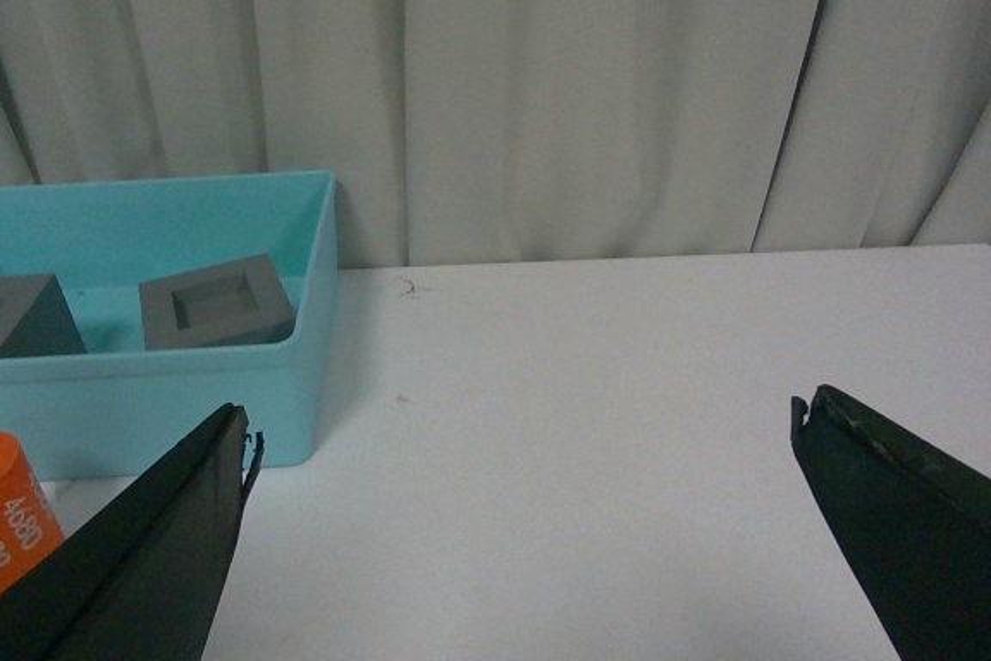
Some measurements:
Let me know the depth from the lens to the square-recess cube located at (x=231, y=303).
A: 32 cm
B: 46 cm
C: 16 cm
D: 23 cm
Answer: B
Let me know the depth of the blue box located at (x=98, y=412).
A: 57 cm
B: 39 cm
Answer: B
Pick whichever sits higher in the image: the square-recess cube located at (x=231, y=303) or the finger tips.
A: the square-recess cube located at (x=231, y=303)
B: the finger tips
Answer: A
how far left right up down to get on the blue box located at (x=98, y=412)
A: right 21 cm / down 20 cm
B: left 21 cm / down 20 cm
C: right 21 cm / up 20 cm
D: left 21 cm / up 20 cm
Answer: B
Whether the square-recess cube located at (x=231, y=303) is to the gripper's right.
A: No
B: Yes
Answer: A
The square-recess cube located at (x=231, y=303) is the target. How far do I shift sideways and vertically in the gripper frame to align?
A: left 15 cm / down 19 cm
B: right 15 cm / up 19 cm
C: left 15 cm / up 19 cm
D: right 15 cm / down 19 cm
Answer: A
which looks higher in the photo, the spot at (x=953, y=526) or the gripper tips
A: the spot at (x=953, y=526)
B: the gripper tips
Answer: B
